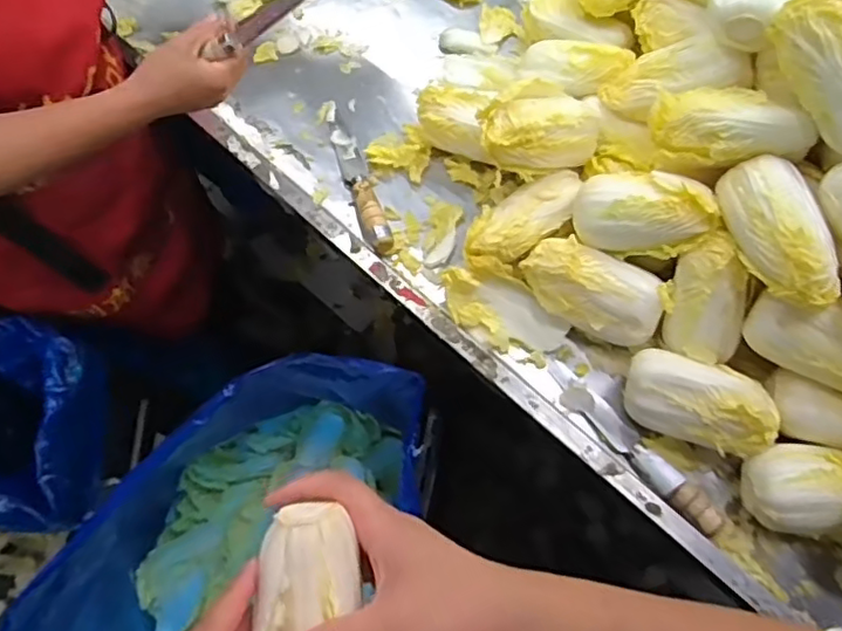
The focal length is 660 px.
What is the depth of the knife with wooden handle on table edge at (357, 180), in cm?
74.7
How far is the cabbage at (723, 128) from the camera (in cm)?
62.0
